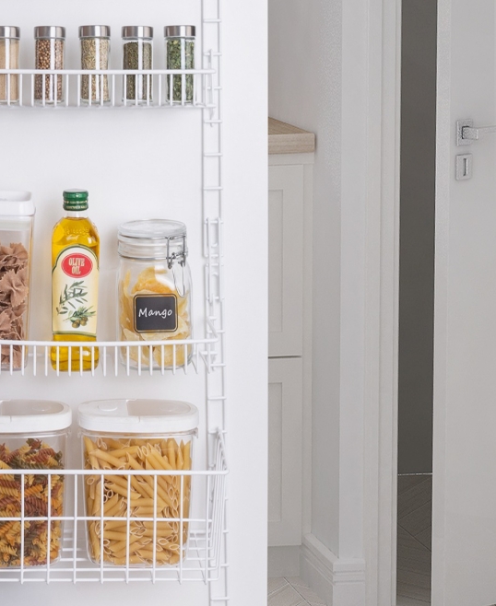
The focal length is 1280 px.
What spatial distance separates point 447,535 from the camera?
2.90 m

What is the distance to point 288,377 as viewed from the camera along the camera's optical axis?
3.07m

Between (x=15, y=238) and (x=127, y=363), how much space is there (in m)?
0.24

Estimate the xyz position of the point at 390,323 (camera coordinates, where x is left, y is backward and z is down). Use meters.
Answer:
(-0.32, -2.94, 0.05)

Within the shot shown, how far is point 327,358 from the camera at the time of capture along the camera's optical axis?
2986 mm

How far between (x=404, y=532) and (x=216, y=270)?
5.80 feet

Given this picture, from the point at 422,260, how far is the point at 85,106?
2177 mm

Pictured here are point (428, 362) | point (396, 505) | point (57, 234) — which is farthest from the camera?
point (428, 362)

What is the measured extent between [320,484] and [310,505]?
93 millimetres

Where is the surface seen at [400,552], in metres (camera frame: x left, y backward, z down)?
(-0.38, -3.34, 0.63)

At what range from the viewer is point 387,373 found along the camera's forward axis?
2.95 metres

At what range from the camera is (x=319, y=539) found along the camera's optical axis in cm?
308

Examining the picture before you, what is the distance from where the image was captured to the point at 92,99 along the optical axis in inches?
70.2

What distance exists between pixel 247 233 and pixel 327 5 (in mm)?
1124

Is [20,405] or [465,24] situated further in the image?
[465,24]

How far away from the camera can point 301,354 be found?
3.06 meters

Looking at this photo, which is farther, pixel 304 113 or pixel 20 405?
pixel 304 113

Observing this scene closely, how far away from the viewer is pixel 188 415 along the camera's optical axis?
1.85 meters

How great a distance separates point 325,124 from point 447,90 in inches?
11.8

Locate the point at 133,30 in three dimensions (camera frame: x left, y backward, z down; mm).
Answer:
(160, -1782, -383)

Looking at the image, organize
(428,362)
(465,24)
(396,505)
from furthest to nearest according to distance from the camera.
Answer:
1. (428,362)
2. (396,505)
3. (465,24)

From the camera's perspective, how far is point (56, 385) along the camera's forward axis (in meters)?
1.94

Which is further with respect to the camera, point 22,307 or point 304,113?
point 304,113
